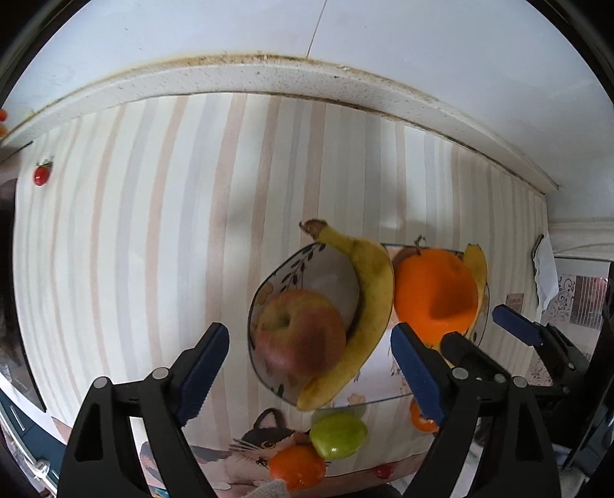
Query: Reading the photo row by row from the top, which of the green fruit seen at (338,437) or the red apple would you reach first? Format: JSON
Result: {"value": "the red apple"}
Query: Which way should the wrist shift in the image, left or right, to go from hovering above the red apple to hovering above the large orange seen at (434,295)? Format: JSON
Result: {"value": "right"}
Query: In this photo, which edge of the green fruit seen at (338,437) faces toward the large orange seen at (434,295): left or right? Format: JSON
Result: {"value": "right"}
